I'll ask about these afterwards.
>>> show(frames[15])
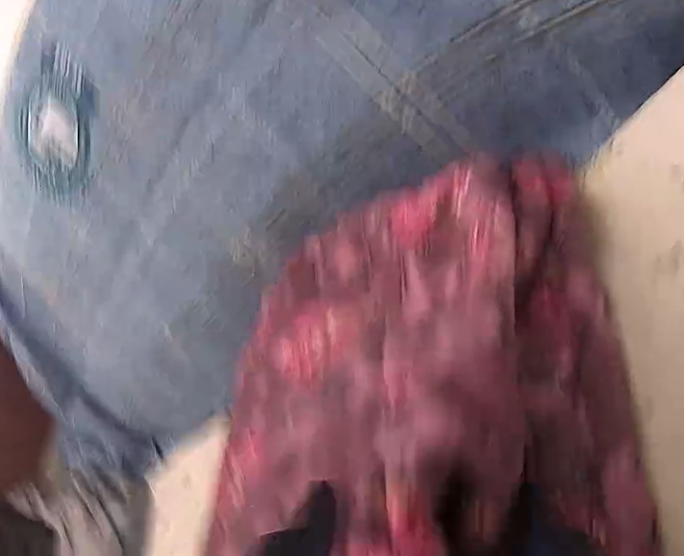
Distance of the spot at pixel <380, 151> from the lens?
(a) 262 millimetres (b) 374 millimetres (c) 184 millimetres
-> (a)
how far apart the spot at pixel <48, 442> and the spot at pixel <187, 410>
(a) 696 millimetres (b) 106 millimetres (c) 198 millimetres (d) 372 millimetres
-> (d)
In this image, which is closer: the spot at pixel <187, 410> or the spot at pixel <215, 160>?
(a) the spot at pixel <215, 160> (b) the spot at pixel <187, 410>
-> (a)
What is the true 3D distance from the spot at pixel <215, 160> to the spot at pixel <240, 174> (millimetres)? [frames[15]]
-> 23 millimetres.
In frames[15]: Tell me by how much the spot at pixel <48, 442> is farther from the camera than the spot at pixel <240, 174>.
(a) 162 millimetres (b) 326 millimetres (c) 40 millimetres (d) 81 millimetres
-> (b)
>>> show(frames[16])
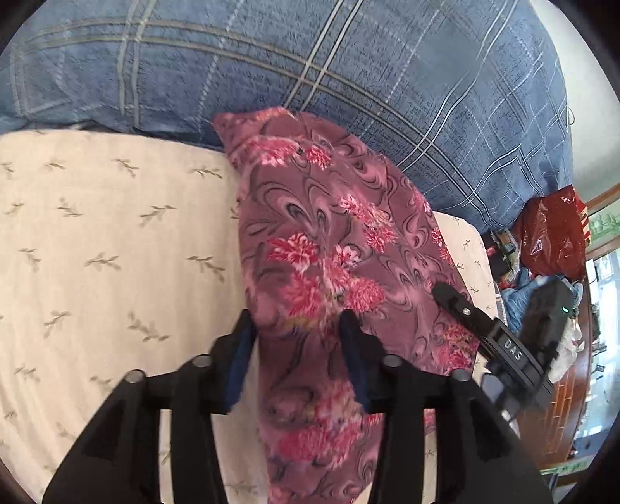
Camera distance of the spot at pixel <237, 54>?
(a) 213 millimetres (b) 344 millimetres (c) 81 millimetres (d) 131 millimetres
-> (d)
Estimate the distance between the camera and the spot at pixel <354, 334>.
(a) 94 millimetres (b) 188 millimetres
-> (a)
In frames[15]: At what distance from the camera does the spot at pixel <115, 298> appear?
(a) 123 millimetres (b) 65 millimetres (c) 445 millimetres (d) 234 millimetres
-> (c)
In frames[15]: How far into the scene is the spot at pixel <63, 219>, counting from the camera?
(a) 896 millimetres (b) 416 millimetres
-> (b)
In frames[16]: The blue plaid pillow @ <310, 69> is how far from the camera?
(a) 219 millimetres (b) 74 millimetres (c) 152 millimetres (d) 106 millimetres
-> (c)
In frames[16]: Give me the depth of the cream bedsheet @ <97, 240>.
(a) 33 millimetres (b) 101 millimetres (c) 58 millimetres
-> (b)
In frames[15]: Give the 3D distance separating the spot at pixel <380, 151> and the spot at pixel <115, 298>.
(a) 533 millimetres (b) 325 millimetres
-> (b)
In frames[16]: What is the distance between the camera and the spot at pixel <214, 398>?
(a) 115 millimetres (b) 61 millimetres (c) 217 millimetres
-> (b)
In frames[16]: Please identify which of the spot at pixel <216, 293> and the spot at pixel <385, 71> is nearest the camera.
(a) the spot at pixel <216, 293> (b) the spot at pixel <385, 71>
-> (a)
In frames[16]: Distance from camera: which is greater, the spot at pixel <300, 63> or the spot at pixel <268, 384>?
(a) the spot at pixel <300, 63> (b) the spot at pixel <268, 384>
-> (a)
